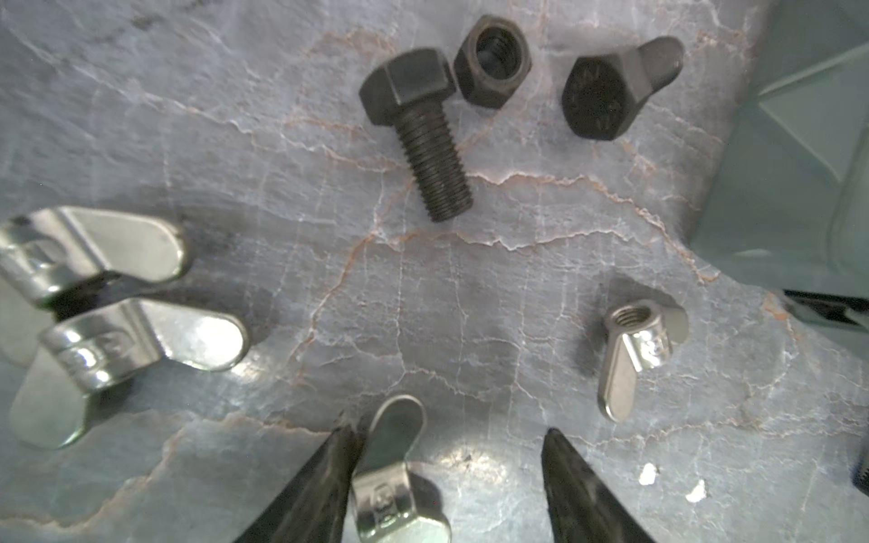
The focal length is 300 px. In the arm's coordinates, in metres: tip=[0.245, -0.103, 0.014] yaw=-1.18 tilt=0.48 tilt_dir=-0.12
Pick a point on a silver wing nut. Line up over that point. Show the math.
Silver wing nut: at (394, 484)
Where the gripper would land: (433, 424)
Error right in the image ≈ -0.015 m
Error up in the image ≈ -0.009 m
Image right, in the arm's axes = (cos(yaw), sin(yaw)) = (cos(-1.18), sin(-1.18)) = (0.381, -0.925)
Image up, in the arm's axes = (-sin(yaw), cos(yaw)) = (0.925, 0.381)
Move = error right × image right + error up × image up = -0.015 × (0.381, -0.925) + (-0.009) × (0.925, 0.381) = (-0.014, 0.010) m
Goal = tip + move = (0.245, -0.103) + (-0.014, 0.010) = (0.231, -0.093) m
Distance to move = √((-0.014)² + 0.010²) = 0.017 m
Lined up before the move (within 0.02 m)? 0.017 < 0.02, so yes
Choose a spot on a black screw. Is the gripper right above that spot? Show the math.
Black screw: at (422, 136)
Where the gripper would land: (433, 424)
Error right in the image ≈ -0.007 m
Error up in the image ≈ 0.085 m
Image right, in the arm's axes = (cos(yaw), sin(yaw)) = (cos(-1.18), sin(-1.18)) = (0.381, -0.925)
Image up, in the arm's axes = (-sin(yaw), cos(yaw)) = (0.925, 0.381)
Move = error right × image right + error up × image up = -0.007 × (0.381, -0.925) + 0.085 × (0.925, 0.381) = (0.076, 0.039) m
Goal = tip + move = (0.245, -0.103) + (0.076, 0.039) = (0.321, -0.064) m
Distance to move = √(0.076² + 0.039²) = 0.085 m
Lined up (within 0.02 m)? 0.085 ≥ 0.02, so no
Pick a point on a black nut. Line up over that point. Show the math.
Black nut: at (491, 61)
Where the gripper would land: (433, 424)
Error right in the image ≈ 0.019 m
Error up in the image ≈ 0.113 m
Image right, in the arm's axes = (cos(yaw), sin(yaw)) = (cos(-1.18), sin(-1.18)) = (0.381, -0.925)
Image up, in the arm's axes = (-sin(yaw), cos(yaw)) = (0.925, 0.381)
Move = error right × image right + error up × image up = 0.019 × (0.381, -0.925) + 0.113 × (0.925, 0.381) = (0.112, 0.025) m
Goal = tip + move = (0.245, -0.103) + (0.112, 0.025) = (0.357, -0.078) m
Distance to move = √(0.112² + 0.025²) = 0.115 m
Lined up before the move (within 0.02 m)? 0.115 ≥ 0.02, so no
